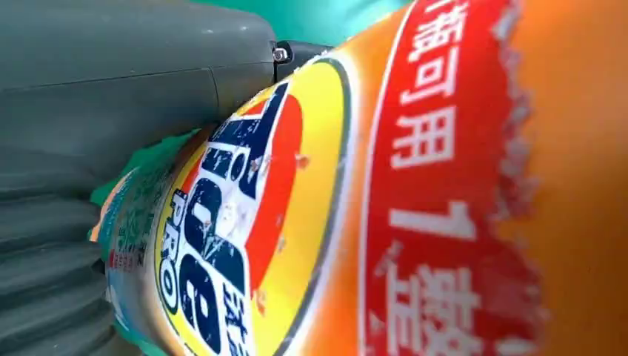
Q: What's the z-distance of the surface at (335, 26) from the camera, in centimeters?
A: 42.8 cm
